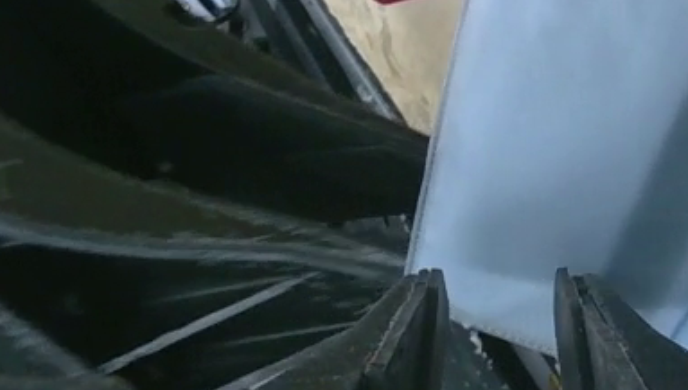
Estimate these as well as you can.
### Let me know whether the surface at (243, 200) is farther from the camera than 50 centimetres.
nope

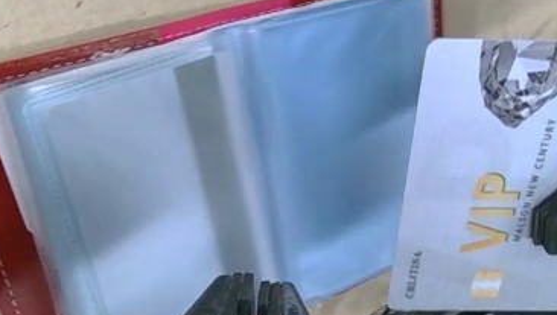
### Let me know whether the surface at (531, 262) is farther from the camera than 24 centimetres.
nope

